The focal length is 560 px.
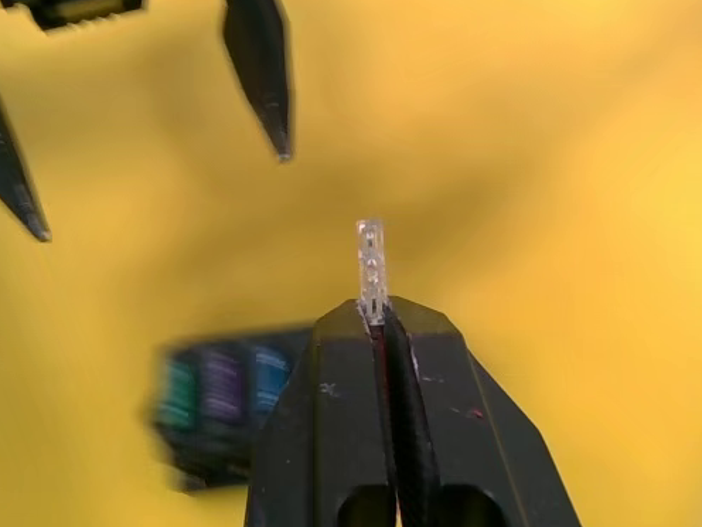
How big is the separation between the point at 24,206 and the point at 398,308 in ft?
0.335

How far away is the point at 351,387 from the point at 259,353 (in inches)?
4.21

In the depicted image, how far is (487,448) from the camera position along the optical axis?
63 mm

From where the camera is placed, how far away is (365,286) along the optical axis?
3.77 inches

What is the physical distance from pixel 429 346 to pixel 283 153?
0.105m

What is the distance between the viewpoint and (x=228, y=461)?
159mm

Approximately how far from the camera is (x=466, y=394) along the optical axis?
0.225ft

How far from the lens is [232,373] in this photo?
166 millimetres

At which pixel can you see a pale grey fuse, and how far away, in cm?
(370, 267), 9.9 cm

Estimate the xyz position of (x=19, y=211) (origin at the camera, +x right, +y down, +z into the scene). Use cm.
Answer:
(-8.3, -1.3, 13.4)

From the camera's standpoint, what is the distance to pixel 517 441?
0.066 meters

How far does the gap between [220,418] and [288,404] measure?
100 mm

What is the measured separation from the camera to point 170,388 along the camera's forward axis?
165 mm

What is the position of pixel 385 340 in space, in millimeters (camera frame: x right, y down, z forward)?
(5, 12, 85)

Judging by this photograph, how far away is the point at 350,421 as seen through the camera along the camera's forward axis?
6.3 centimetres
